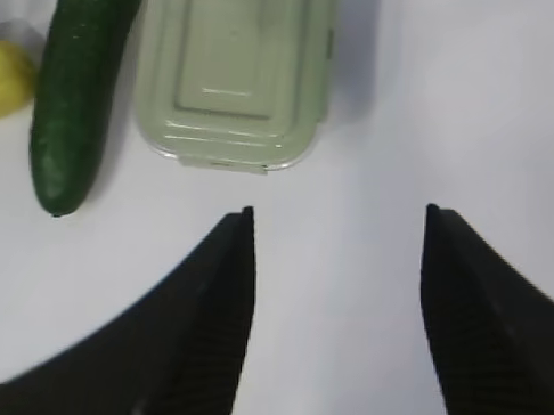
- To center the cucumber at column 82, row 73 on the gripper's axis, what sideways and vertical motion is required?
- 14.6 cm left, 3.3 cm down
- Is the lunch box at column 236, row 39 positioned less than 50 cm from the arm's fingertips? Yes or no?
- yes
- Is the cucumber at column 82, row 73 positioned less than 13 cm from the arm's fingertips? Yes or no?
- no
